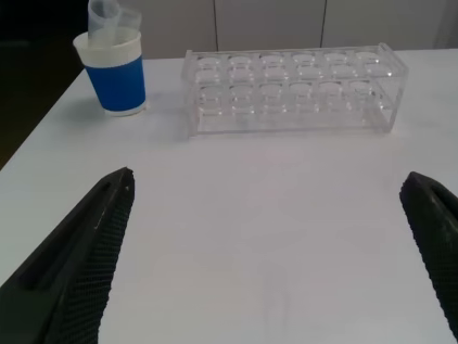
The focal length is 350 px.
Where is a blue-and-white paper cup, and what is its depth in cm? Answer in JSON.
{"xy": [112, 63], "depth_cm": 40.1}
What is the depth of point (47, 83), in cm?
236.0
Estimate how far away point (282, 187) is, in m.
0.339
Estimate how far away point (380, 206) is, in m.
0.315
